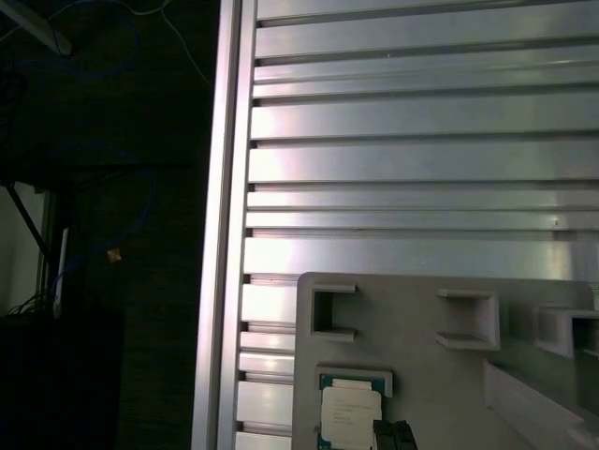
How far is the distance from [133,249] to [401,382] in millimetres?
1083

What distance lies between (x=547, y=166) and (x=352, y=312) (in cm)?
19.3

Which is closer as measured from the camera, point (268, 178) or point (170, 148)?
point (268, 178)

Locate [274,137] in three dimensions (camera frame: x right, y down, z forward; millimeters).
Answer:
(-22, -78, 313)

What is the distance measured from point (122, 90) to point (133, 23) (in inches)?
10.07

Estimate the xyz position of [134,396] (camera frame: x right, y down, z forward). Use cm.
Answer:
(-51.1, 51.0, 112.8)

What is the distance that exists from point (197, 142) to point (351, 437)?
43.33 inches

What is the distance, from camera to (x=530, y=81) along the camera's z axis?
0.30 m

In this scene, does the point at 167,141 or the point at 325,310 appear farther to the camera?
the point at 167,141

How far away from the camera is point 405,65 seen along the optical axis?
1.007 feet

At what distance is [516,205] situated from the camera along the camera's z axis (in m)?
0.29

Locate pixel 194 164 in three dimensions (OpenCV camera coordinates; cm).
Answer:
(-34.3, -21.1, 119.5)

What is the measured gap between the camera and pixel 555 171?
0.29 metres

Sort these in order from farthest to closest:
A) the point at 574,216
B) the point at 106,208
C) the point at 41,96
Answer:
the point at 41,96
the point at 106,208
the point at 574,216

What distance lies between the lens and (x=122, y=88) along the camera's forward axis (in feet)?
4.15

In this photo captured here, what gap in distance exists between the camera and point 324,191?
1.009ft

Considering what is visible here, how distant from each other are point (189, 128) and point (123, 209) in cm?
34.0

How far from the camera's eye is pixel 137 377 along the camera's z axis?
1.13m

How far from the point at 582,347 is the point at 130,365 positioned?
118.8cm

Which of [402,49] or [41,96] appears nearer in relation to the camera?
[402,49]

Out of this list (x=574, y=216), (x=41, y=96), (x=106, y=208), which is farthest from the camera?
(x=41, y=96)

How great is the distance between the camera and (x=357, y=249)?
0.30 metres

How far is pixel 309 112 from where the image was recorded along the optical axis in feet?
1.02
